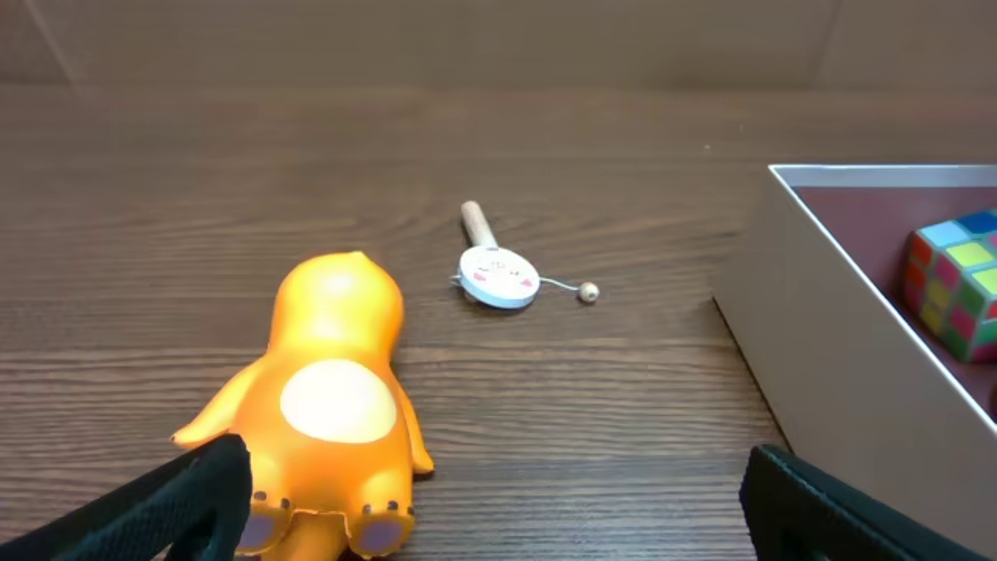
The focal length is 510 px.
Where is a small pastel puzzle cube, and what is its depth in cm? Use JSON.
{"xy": [951, 275], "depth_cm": 26.3}
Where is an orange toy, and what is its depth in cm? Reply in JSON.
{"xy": [317, 405], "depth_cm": 16.6}
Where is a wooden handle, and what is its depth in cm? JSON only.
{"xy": [479, 232], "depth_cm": 33.5}
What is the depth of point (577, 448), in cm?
23.5
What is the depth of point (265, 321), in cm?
29.0
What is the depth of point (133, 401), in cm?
24.9
